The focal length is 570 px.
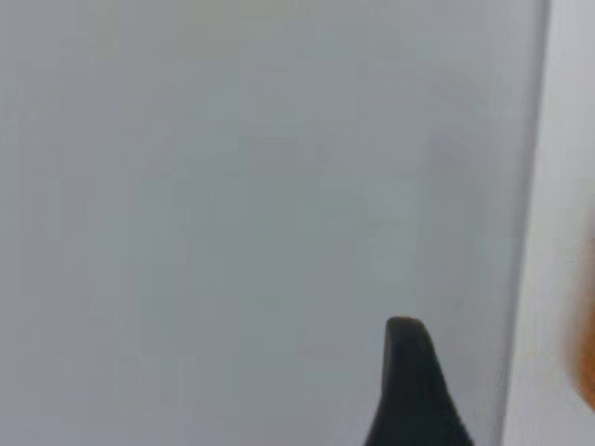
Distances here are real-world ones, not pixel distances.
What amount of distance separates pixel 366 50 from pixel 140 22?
205mm

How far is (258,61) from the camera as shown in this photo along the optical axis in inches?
20.06

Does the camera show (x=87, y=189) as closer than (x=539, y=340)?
Yes

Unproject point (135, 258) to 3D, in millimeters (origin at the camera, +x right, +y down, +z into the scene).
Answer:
(-149, 26, 507)

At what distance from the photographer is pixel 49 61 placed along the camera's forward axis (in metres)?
0.482

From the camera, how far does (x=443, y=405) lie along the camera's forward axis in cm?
9.2

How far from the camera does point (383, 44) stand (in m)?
0.546

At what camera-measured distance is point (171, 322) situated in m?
0.519

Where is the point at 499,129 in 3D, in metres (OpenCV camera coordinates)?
(0.209, -0.107, 0.612)

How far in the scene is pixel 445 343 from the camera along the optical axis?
62.4 centimetres

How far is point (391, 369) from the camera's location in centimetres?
10.5

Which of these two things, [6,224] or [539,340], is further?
[539,340]

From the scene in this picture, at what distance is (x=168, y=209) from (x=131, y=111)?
9.0 cm

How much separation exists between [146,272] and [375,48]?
0.978ft

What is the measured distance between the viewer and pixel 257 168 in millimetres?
520

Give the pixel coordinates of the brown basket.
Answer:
(588, 362)

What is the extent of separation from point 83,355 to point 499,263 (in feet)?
1.440
